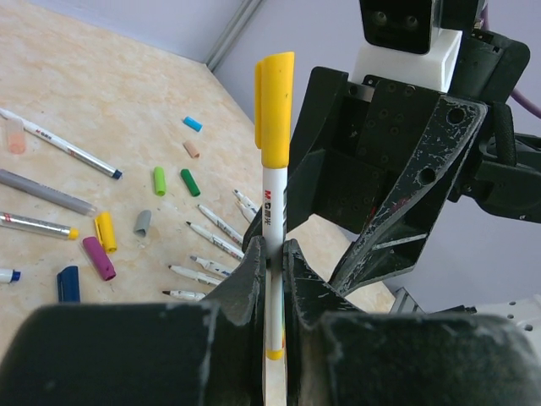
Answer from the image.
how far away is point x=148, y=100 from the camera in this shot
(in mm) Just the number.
531
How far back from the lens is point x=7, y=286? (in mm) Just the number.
235
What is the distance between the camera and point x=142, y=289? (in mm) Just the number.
305
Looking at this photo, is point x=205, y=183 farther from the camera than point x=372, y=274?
Yes.
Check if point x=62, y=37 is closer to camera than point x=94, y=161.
No.
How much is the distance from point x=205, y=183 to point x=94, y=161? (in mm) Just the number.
162
